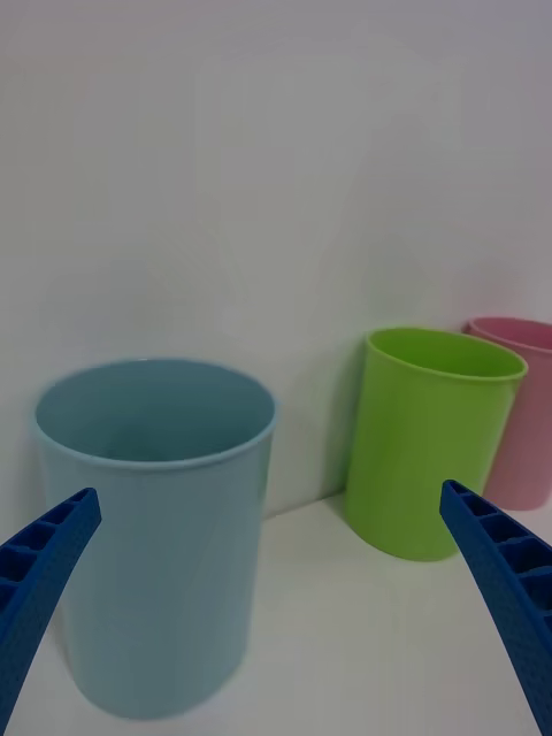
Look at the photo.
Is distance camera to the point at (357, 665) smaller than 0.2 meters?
no
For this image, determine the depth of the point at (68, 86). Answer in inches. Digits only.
11.9
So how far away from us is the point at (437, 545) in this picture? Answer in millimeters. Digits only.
489
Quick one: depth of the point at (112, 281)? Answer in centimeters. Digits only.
35.7
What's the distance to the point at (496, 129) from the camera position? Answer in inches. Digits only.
20.1
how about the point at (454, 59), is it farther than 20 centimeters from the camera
yes
